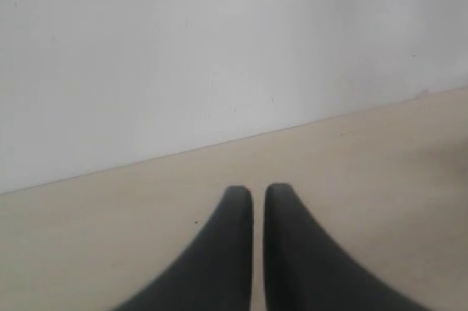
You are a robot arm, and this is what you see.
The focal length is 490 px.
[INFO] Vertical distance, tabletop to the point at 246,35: 14.1 cm
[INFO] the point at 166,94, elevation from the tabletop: 8.3 cm
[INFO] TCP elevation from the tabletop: 25.3 cm
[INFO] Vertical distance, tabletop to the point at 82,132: 5.3 cm
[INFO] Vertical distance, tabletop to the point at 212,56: 12.3 cm
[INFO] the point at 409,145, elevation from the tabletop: 0.0 cm
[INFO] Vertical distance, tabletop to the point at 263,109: 3.0 cm
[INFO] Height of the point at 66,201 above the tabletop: 0.0 cm
